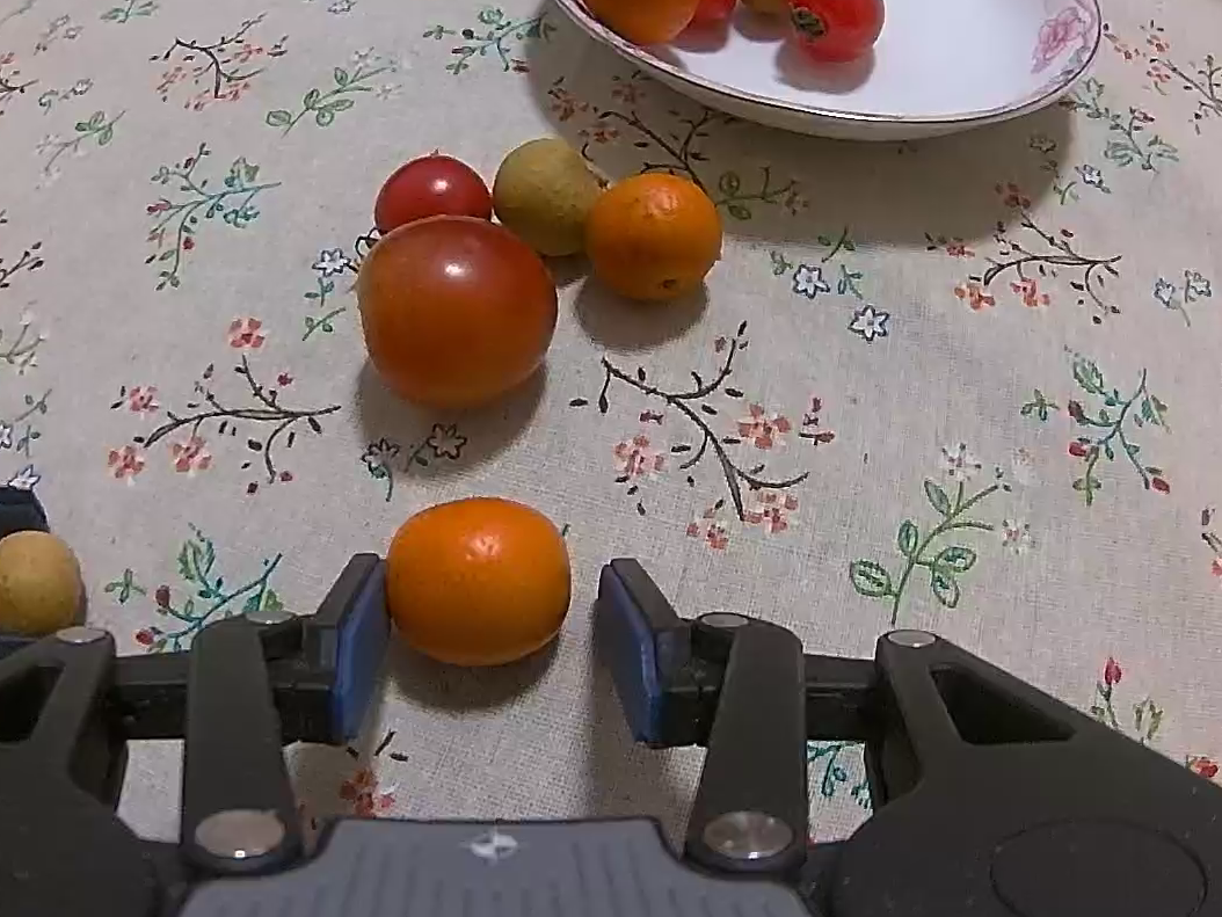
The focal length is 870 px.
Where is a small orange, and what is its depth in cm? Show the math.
Pixel: (477, 581)
Edges: (478, 496), (478, 667)
Size in the image = 667 - 496 = 171 px
Physical size ~ 2.8 cm
Distance from the camera = focal length * physical size / size in the image = 870 * 2.8 / 171 = 14.2 cm
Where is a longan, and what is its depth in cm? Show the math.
Pixel: (548, 195)
Edges: (504, 157), (584, 224)
Size in the image = sqrt((584 - 504)**2 + (224 - 157)**2) = 104 px
Physical size ~ 2.5 cm
Distance from the camera = focal length * physical size / size in the image = 870 * 2.5 / 104 = 20.9 cm
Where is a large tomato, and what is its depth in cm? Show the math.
Pixel: (458, 311)
Edges: (359, 314), (557, 314)
Size in the image = 557 - 359 = 198 px
Physical size ~ 4.0 cm
Distance from the camera = focal length * physical size / size in the image = 870 * 4.0 / 198 = 17.6 cm
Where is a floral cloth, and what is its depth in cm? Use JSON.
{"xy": [1004, 443], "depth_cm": 16.7}
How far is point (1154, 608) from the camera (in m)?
0.140
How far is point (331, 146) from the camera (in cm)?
24.6
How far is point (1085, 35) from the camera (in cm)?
19.1
